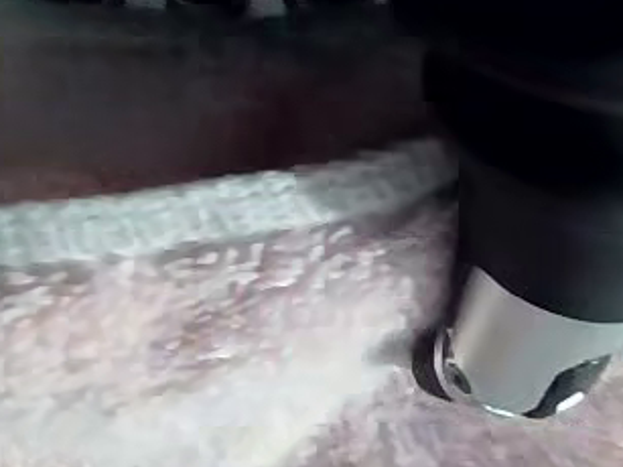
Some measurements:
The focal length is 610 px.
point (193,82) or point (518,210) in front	Point (518,210)
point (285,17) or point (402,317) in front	Point (402,317)
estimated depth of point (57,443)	13 cm
